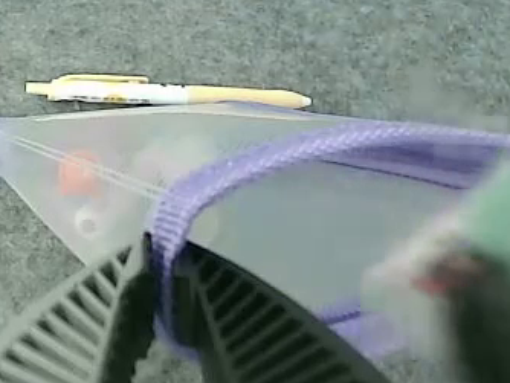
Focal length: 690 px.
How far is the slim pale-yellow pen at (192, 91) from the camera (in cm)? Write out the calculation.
Physical span ≈ 14.7 cm
Opposite edges: (25, 86), (308, 96)
Span in pixels = √((308 − 25)² + (96 − 86)²) = 283 px
Depth = focal length × physical span ÷ span in pixels = 690 × 14.7 ÷ 283 = 35.8 cm
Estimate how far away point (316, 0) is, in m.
0.402
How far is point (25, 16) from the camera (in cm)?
34.7
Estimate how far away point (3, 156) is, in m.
0.305
